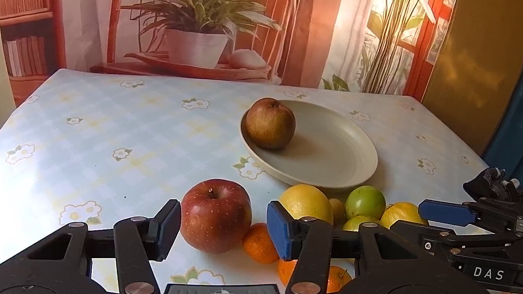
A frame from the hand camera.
how wide would u say the brownish apple at (268,120) is
2.6 inches

need distance the orange at (258,244) to the green fruit at (367,201)
4.9 inches

Which lies at a shorter distance from the camera: the green fruit at (367,201) or the cream plate?
the green fruit

How far is the cream plate at (329,152) located from the red apple at (216,208)?
9.0 inches

